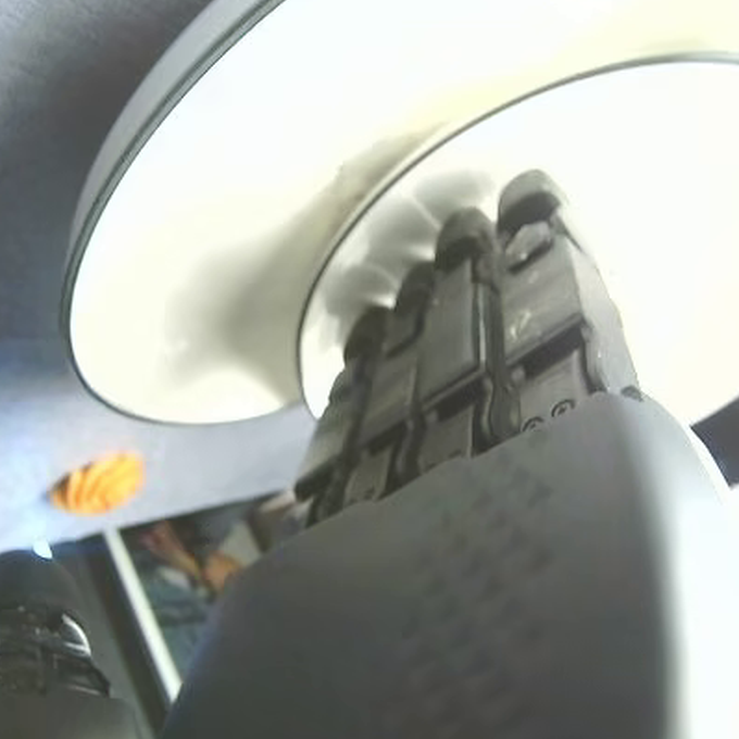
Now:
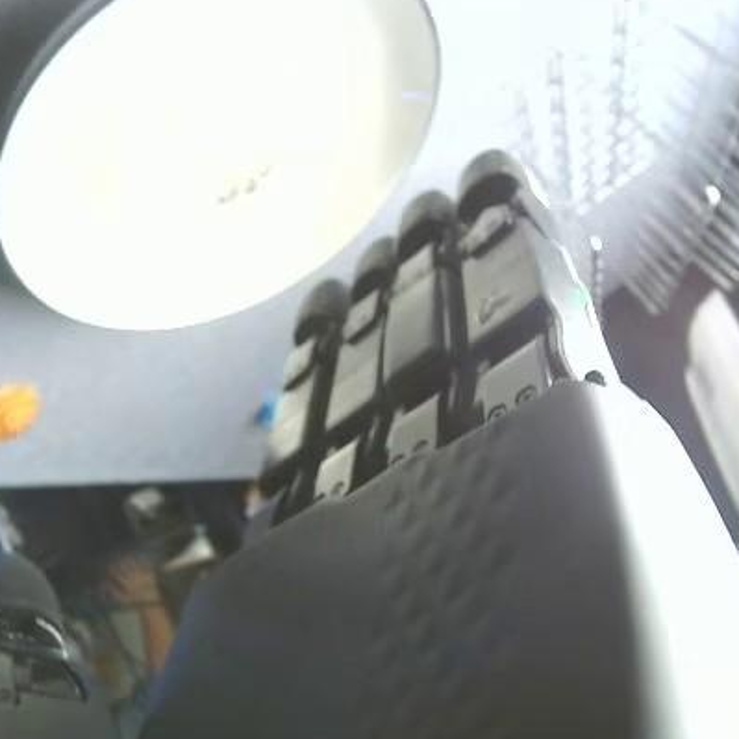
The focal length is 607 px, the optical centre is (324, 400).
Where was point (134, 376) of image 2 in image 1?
[248, 422]
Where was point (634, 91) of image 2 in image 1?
out of view
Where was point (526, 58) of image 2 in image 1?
out of view
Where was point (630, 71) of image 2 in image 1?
out of view
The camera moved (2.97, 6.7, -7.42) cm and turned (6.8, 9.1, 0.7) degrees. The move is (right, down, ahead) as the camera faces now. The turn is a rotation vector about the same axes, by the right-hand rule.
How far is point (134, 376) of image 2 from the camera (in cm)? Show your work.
Same point in image 1: (248, 422)
Lens distortion: small
With the camera's turn undone = (248, 422) rotated by (-6.8, -9.1, -0.7) degrees = (146, 499)
Disparity in y = 499 - 376 = 123 px
Pixels from centre = 499 - 400 = 99 px
Depth = (focal length * move down - pixels from centre * move ahead) / disparity = (607 * 6.7 - 99 * (-7.42)) / 123 = (4066.9 - (-734.58)) / 123 = 4801.48 / 123 = 39.0 cm
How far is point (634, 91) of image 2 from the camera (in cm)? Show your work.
Same point in image 1: out of view, so can't triangulate
Estimated depth: about 43.8 cm
